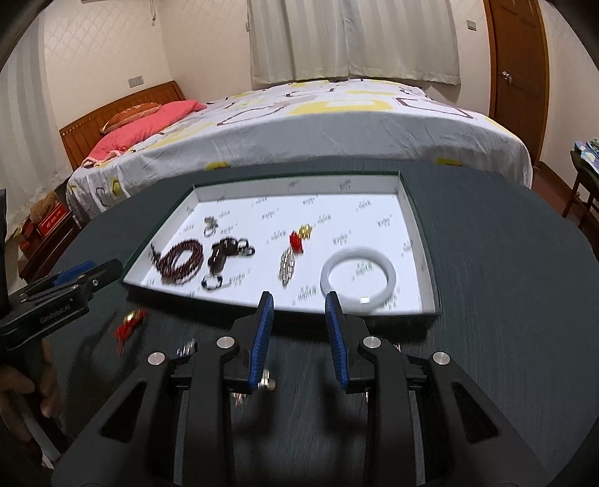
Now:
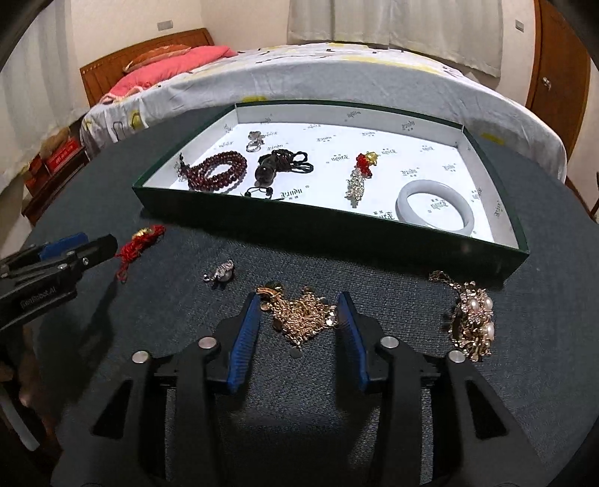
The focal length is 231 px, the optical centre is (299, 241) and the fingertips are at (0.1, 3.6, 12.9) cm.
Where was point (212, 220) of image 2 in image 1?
[179, 308]
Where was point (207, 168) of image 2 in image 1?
[174, 257]
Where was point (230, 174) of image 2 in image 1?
[190, 263]
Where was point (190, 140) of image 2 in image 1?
[160, 226]
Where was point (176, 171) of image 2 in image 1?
[150, 259]
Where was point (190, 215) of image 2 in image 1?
[163, 304]
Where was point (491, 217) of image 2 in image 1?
[419, 269]
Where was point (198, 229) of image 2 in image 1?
[170, 314]
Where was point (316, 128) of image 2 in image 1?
[263, 202]
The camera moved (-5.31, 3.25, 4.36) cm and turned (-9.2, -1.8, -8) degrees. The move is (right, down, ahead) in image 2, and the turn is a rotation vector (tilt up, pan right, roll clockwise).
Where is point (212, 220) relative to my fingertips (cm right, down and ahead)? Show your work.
Same point in image 1: (179, 308)
Lens distortion: too large to triangulate
Estimated depth ≈ 16.8 cm
Right of the camera ≈ -6.7 cm
Down from the camera ≈ -1.6 cm
Offset = (right, down, depth) − fingertips = (-6.7, -1.6, 16.8) − (0.1, 3.6, 12.9) = (-6.8, -5.2, 3.9) cm
Would closing now pinch that exact spot? no
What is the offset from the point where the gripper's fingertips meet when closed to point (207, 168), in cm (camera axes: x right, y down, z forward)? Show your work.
Same point in image 1: (174, 257)
Lens distortion: too large to triangulate
Estimated depth ≈ 21.6 cm
Right of the camera ≈ -9.4 cm
Down from the camera ≈ -7.5 cm
Offset = (right, down, depth) − fingertips = (-9.4, -7.5, 21.6) − (0.1, 3.6, 12.9) = (-9.5, -11.1, 8.7) cm
Would closing now pinch that exact spot? no
